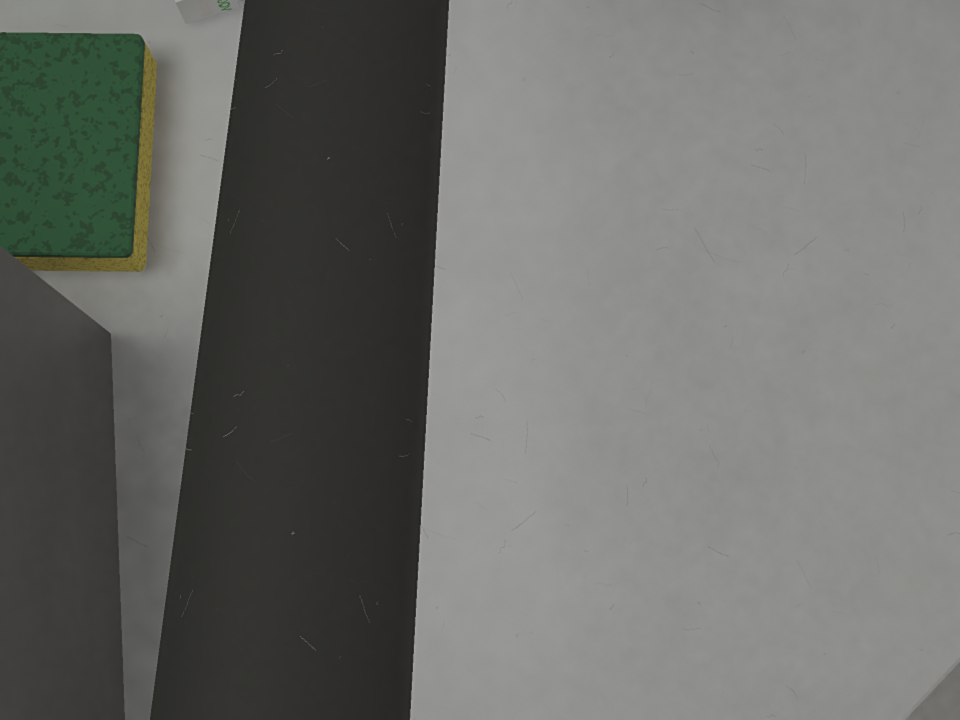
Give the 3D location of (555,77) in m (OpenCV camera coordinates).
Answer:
(0.037, -0.138, 0.677)

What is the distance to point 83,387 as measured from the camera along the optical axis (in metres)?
0.595

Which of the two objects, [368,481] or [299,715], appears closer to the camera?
[299,715]

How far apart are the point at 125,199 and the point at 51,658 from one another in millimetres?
216

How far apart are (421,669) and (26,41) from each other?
34.3 centimetres

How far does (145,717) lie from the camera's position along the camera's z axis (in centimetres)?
62.0

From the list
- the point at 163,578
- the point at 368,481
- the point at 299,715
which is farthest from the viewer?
the point at 163,578

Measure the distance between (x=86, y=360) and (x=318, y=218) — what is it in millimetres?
379

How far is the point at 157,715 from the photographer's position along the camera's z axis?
8.88 inches

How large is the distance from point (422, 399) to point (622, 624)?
1.294 ft

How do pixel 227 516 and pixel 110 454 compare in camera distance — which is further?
pixel 110 454

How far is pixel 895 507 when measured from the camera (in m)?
0.639

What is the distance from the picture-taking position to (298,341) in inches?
9.56

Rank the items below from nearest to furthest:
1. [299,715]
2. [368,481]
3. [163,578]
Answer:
[299,715] < [368,481] < [163,578]

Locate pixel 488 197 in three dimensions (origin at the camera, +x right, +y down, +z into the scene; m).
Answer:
(0.004, -0.078, 0.665)

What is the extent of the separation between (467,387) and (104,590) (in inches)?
7.33

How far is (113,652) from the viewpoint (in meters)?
0.609

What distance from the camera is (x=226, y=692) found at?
21.8 centimetres

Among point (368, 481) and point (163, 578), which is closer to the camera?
point (368, 481)

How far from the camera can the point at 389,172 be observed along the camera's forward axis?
10.33 inches

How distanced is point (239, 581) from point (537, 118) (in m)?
0.478

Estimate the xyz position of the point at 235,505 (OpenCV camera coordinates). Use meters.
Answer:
(-0.041, 0.024, 0.232)

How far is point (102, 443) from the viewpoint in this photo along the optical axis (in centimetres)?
62.0
